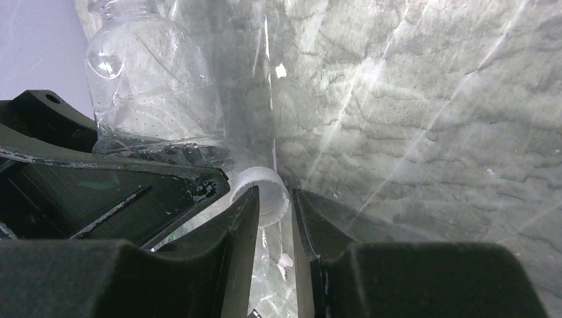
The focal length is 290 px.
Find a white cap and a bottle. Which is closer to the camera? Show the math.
White cap: at (258, 175), depth: about 15.6 cm
Bottle: at (151, 83), depth: about 12.1 cm
Comparison: 12.1 < 15.6
Answer: bottle
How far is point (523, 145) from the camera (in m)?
0.068
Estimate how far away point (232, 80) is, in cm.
16.3
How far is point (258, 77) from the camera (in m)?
0.142
